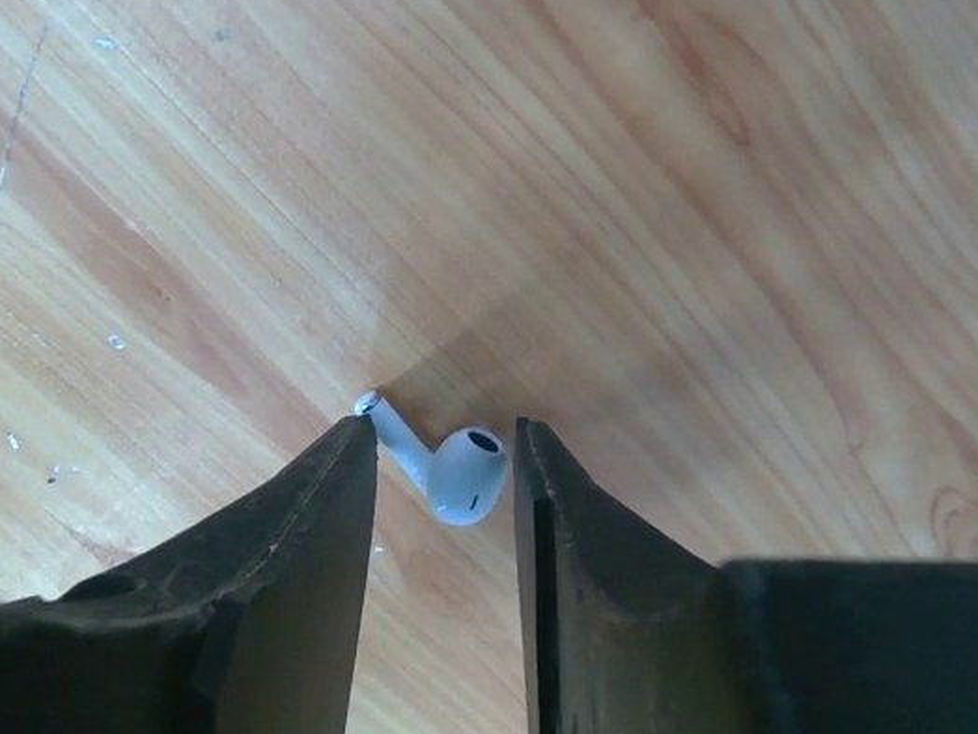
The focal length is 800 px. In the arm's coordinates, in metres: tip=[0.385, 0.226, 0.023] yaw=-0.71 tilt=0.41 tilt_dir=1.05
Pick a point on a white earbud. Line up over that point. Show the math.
White earbud: at (456, 469)
Going straight down, the gripper lands at: (442, 418)
Offset right in the image ≈ 0.003 m
Offset up in the image ≈ -0.007 m
Image right, in the arm's axes = (cos(yaw), sin(yaw)) = (cos(-0.71), sin(-0.71)) = (0.758, -0.652)
Image up, in the arm's axes = (-sin(yaw), cos(yaw)) = (0.652, 0.758)
Move = offset right × image right + offset up × image up = 0.003 × (0.758, -0.652) + (-0.007) × (0.652, 0.758) = (-0.002, -0.007) m
Target = tip + move = (0.385, 0.226) + (-0.002, -0.007) = (0.383, 0.219) m
Distance to move = √((-0.002)² + (-0.007)²) = 0.007 m
Lined up before moving (within 0.02 m)? 0.007 < 0.02, so yes
